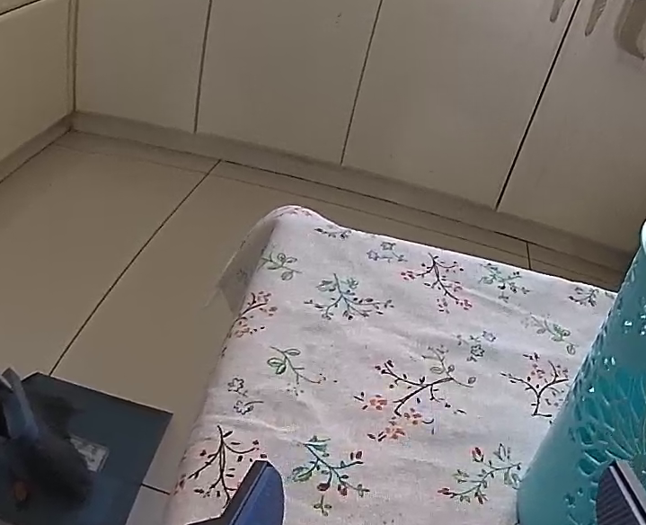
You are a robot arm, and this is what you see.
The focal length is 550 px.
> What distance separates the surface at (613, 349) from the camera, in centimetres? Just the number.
18.1
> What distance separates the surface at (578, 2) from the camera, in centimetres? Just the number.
93.2
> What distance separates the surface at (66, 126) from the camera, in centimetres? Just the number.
136.6
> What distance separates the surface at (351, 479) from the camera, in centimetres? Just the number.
25.6
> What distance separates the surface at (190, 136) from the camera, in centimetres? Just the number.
133.4
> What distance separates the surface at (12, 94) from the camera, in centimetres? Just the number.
108.9
